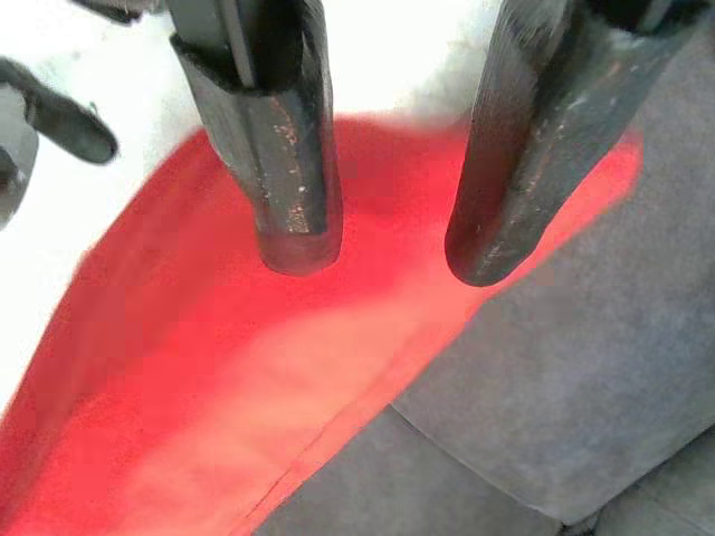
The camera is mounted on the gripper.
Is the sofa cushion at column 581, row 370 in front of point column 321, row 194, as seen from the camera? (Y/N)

N.

